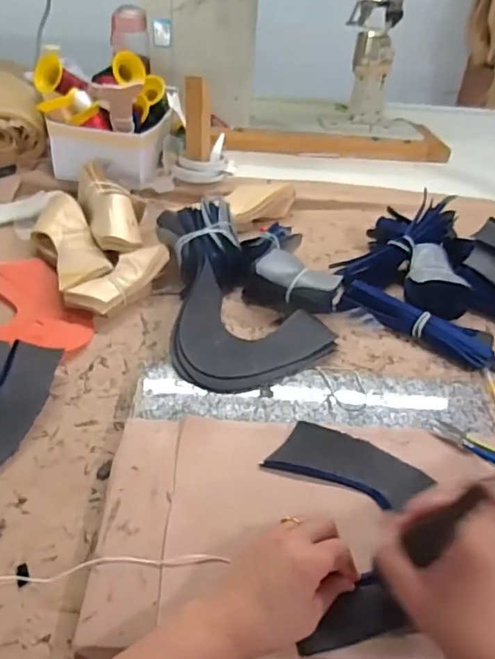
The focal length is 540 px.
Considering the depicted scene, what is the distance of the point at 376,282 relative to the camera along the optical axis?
0.768 meters

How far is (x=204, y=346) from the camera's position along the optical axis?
619mm

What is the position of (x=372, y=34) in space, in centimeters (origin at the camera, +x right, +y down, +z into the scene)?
(24.8, -58.6, 106.9)

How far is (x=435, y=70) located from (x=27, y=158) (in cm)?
195.4

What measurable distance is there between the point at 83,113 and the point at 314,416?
24.13 inches

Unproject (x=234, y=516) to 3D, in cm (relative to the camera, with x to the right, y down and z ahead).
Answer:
(-1.2, 16.4, 47.0)

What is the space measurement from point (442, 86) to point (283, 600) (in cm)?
239.9

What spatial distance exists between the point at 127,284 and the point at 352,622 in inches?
18.24

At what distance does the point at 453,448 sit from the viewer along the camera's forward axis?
543 millimetres

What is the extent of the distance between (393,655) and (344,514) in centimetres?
11.2

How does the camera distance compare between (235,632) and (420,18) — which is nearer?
(235,632)

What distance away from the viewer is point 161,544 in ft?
1.479

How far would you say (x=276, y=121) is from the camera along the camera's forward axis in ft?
3.722

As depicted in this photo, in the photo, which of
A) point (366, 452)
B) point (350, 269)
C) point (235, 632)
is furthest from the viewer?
point (350, 269)

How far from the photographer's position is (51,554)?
0.459 meters

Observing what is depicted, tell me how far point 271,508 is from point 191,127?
2.070ft

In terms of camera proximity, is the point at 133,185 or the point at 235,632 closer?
the point at 235,632

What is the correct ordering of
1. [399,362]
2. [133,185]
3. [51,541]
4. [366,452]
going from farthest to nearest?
1. [133,185]
2. [399,362]
3. [366,452]
4. [51,541]

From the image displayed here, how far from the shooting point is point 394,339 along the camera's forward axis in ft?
2.286

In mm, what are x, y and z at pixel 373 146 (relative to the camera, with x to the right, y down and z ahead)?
(257, -371, 1094)

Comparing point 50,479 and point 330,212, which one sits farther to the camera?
point 330,212

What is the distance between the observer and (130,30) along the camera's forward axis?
101.3 cm

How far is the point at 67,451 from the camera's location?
53.7 cm
